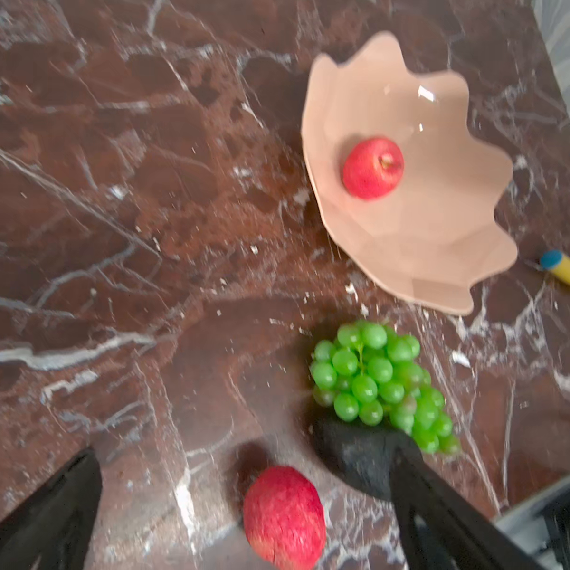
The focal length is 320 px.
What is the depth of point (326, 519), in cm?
26.9
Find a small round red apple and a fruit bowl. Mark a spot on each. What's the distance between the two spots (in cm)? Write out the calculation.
Small round red apple: at (374, 165), depth ≈ 29.1 cm
Fruit bowl: at (424, 238), depth ≈ 34.7 cm
Difference in the image plane ≈ 9.5 cm
Depth difference = 34.7 − 29.1 = 5.6 cm
Straight-line distance = √(difference in the image plane² + depth difference²) = √(9.5² + 5.6²) = 11.0 cm
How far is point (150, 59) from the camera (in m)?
0.295
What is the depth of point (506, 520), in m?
0.332
